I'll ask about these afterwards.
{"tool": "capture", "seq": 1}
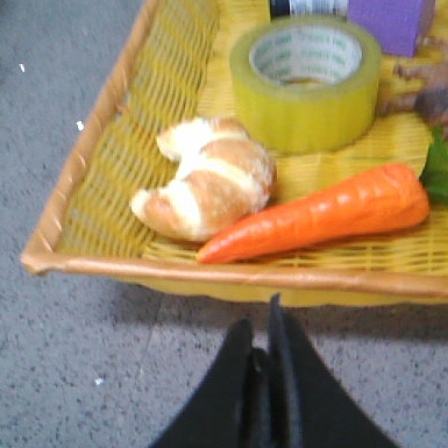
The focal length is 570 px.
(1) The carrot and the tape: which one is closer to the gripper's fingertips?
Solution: carrot
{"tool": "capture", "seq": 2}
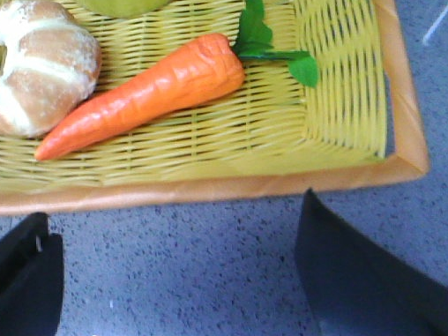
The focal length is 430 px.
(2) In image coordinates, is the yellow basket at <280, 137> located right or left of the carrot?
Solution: right
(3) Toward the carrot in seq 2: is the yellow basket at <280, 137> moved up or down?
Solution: up
